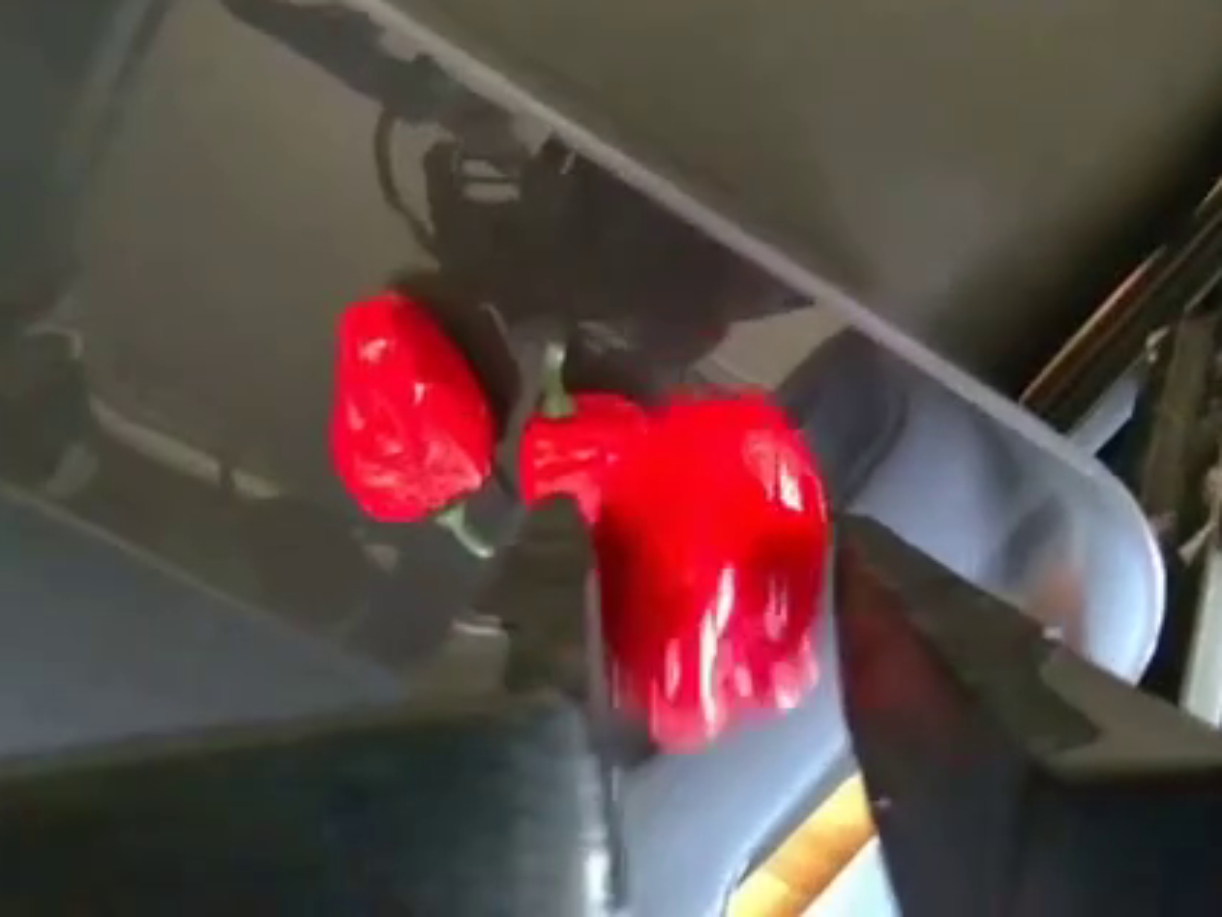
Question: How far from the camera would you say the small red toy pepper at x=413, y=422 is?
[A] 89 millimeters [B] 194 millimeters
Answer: B

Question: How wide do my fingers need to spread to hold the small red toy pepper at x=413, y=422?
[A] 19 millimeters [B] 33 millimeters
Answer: B

